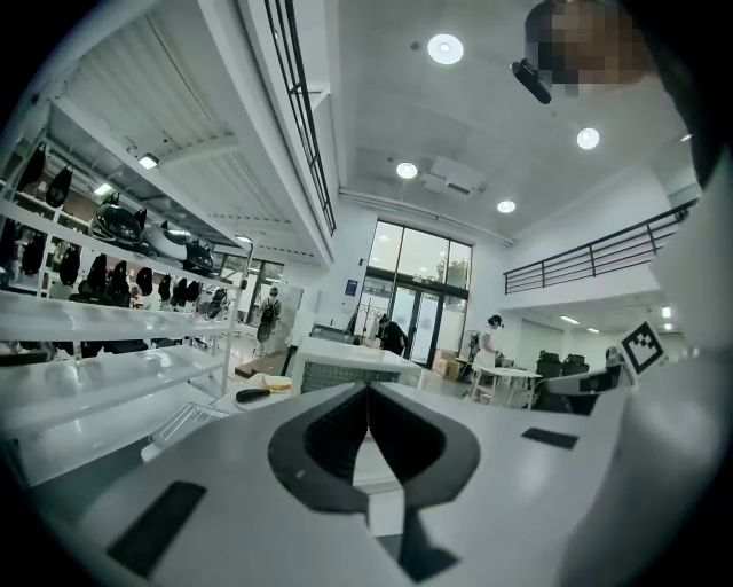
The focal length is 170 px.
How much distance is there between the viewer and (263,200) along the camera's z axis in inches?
95.76

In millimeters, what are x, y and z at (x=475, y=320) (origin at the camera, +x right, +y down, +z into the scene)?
(3399, 692, 4724)

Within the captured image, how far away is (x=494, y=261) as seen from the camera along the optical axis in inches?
196.09

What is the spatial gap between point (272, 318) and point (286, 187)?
9.715 ft

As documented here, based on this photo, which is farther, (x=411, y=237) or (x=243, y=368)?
(x=411, y=237)

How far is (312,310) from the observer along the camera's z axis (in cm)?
460.2

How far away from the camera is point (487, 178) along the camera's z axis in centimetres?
363.5

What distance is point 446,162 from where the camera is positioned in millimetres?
3442

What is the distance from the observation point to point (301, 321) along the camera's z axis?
4434 mm

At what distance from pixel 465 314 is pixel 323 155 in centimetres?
578.1

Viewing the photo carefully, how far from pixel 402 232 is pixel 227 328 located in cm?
535.5

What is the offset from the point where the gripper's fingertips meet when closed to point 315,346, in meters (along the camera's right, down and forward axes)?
(-0.179, 0.119, 0.475)

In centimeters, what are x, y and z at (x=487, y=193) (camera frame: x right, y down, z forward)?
(369.5, -314.7, 408.9)

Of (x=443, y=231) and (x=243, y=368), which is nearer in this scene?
(x=243, y=368)

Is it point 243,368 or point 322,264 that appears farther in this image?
point 322,264

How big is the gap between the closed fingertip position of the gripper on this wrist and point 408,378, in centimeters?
51.9

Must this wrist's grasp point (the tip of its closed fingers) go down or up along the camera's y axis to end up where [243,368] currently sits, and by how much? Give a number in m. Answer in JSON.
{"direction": "down", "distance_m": 1.161}

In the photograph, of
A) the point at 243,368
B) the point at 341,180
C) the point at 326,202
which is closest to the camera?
the point at 243,368

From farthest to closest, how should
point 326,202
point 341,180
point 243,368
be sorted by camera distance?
point 341,180 > point 326,202 > point 243,368

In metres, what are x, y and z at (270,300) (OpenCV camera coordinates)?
(-2.240, 0.076, 3.864)

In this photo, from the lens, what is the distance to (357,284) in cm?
494.3

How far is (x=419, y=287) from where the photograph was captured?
203.50 inches

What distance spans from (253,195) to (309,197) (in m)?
1.030

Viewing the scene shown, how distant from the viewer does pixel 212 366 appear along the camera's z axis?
1.289 m

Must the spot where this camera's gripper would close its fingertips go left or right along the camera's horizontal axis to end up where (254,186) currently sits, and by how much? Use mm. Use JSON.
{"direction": "left", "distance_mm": 1639}

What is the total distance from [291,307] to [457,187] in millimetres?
5312

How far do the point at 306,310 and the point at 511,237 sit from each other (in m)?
7.152
